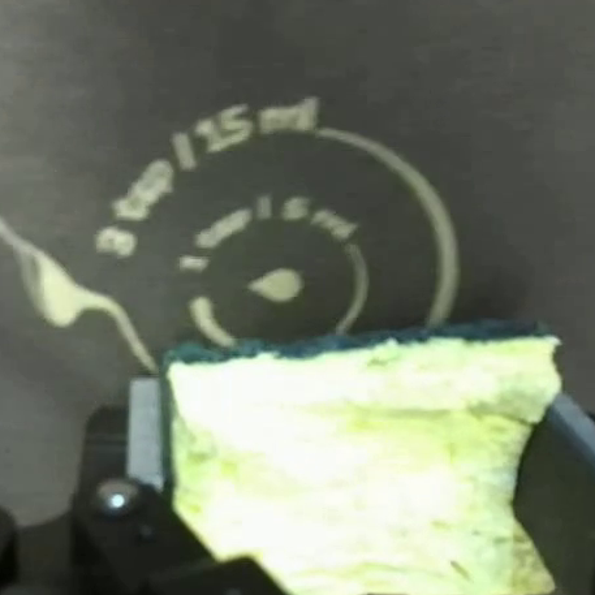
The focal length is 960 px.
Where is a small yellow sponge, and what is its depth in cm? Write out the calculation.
Position in the image: (346, 440)
Endpoints: (359, 342), (378, 594)
Apparent size = sqrt((378 - 359)^2 + (594 - 342)^2) = 253 px
Actual size: about 4.3 cm
Depth = focal length * actual size / apparent size = 960 * 4.3 / 253 = 16.3 cm
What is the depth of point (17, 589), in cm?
11.2
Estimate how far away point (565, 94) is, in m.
0.146
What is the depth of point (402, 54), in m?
0.144
